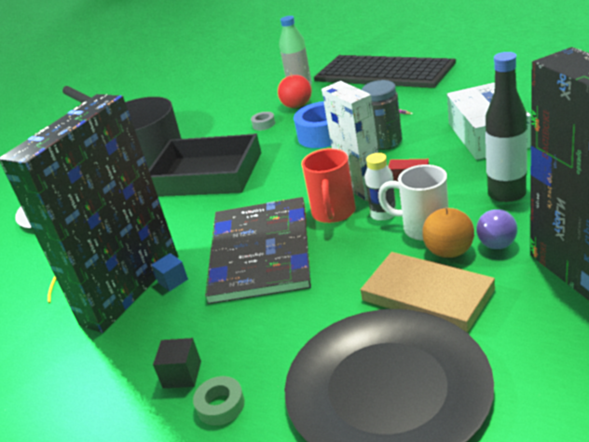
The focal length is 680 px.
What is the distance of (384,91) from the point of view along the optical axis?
4.041 feet

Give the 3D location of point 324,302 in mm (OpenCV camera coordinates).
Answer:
(43, 116, 969)

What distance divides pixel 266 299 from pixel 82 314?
273 mm

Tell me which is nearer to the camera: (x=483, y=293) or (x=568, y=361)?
(x=568, y=361)

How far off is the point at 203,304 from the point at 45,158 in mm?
314

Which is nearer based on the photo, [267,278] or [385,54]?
[267,278]

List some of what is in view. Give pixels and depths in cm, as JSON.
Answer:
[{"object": "ball", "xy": [497, 229], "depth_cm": 96.2}, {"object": "keyboard", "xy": [387, 69], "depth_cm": 156.2}, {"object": "bottle", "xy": [506, 134], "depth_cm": 102.1}]

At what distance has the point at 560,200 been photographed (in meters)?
0.86

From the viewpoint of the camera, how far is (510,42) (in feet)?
5.25

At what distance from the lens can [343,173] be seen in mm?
1090

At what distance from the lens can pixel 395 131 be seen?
50.19 inches

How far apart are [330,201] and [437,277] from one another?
242mm

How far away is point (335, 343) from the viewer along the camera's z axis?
2.900ft

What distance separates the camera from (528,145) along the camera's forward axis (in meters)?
1.20

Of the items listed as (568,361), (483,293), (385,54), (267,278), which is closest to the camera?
(568,361)

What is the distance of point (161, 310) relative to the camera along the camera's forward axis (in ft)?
3.34

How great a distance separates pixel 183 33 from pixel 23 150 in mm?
1367

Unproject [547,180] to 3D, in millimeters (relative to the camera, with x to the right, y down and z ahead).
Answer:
(318, -51, 870)
